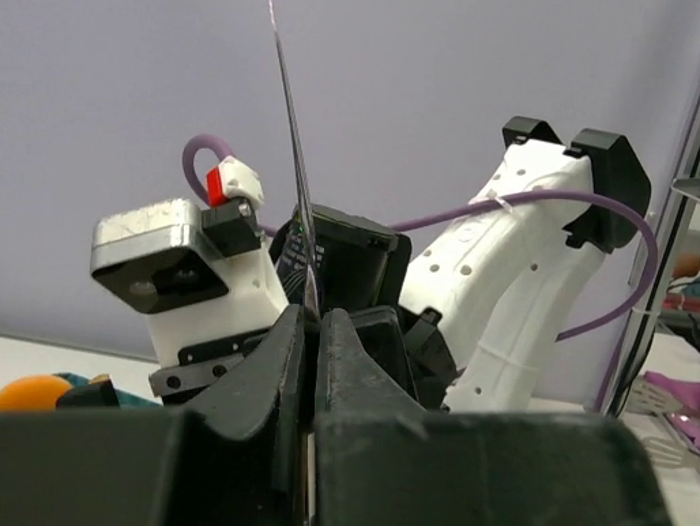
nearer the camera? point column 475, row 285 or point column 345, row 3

point column 475, row 285

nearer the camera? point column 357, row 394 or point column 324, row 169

point column 357, row 394

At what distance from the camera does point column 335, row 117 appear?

69.6 cm

